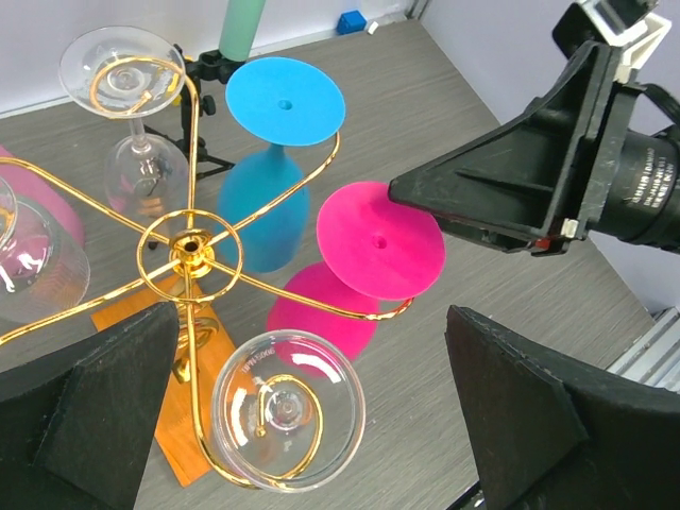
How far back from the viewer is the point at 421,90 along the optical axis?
0.84 meters

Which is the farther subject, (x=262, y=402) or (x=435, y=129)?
(x=435, y=129)

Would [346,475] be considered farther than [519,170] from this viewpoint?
Yes

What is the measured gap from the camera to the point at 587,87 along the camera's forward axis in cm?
22.8

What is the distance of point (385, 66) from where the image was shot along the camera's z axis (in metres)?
0.84

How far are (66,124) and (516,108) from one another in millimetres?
745

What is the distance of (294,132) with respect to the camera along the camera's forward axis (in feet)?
0.91

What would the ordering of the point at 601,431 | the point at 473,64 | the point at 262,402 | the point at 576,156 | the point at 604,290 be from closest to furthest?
the point at 601,431 < the point at 262,402 < the point at 576,156 < the point at 604,290 < the point at 473,64

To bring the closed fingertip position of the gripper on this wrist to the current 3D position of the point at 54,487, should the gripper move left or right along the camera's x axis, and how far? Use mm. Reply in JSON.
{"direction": "left", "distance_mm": 40}

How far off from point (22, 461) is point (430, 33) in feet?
3.30

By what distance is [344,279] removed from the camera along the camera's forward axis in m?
0.24

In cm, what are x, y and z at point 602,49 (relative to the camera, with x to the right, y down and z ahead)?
(12.7, -10.0, 22.7)

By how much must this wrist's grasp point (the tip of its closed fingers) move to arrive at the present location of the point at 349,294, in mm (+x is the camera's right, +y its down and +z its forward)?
(15, 5, 126)

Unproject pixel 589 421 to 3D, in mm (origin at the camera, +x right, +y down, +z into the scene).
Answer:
(39, 26, 73)

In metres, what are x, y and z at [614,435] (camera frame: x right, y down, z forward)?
(0.039, 0.026, 0.067)

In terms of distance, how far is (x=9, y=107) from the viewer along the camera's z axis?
1.943 ft

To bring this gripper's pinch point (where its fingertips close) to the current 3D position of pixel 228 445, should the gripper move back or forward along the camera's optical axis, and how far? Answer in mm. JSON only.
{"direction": "forward", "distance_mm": 41}

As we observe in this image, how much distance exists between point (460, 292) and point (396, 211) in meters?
0.44

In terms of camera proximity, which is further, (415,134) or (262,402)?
(415,134)

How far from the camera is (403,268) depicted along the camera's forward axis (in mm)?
256

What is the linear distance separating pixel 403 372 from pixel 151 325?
0.52m

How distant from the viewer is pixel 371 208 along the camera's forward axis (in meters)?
0.27

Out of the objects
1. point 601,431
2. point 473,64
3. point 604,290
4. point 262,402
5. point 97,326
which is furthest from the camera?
point 473,64

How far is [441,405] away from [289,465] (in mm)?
444

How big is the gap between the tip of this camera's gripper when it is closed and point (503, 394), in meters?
0.07

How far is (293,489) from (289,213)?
0.21 meters

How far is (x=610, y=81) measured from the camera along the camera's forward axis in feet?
0.74
